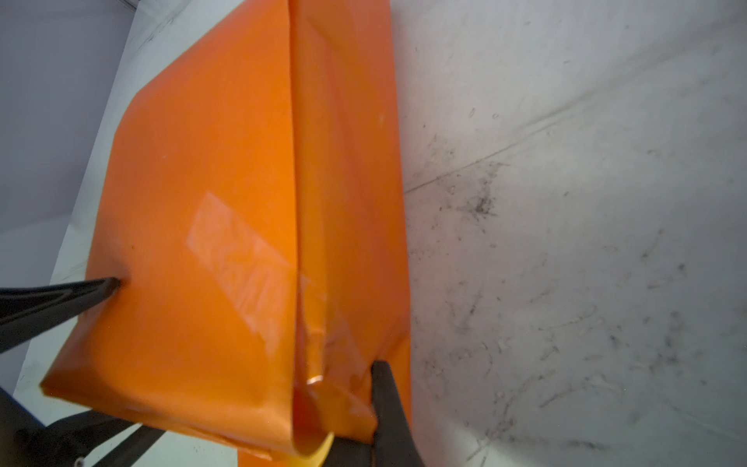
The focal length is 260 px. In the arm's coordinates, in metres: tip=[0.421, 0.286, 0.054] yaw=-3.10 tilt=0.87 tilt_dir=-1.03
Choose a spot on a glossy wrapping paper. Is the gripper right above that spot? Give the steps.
Glossy wrapping paper: at (250, 234)
Going straight down, the gripper lands at: (370, 377)
Offset right in the picture ≈ -0.015 m
Offset up in the picture ≈ 0.042 m
Picture right, in the arm's axes = (cos(yaw), sin(yaw)) = (cos(-3.10), sin(-3.10)) = (-0.999, -0.042)
Picture up, in the arm's axes = (-sin(yaw), cos(yaw)) = (0.042, -0.999)
Move = offset right × picture right + offset up × picture up = -0.015 × (-0.999, -0.042) + 0.042 × (0.042, -0.999) = (0.017, -0.041) m
Goal = tip + move = (0.421, 0.286) + (0.017, -0.041) = (0.438, 0.245) m
Distance to move = √(0.017² + (-0.041)²) = 0.044 m
Lined up (within 0.02 m)? 0.044 ≥ 0.02, so no
